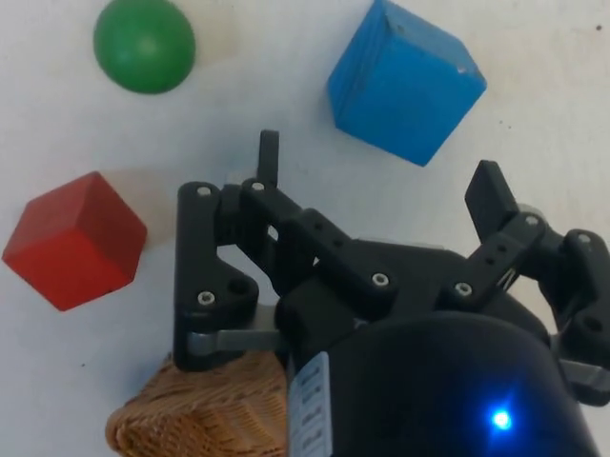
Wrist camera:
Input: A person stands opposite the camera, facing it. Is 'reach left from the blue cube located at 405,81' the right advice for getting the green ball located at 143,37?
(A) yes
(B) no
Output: (B) no
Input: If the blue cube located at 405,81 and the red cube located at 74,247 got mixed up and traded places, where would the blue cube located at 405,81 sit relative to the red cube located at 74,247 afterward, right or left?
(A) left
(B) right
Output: (A) left
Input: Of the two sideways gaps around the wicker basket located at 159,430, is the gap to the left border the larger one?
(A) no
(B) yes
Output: (A) no
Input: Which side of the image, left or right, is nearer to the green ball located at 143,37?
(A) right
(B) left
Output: (B) left
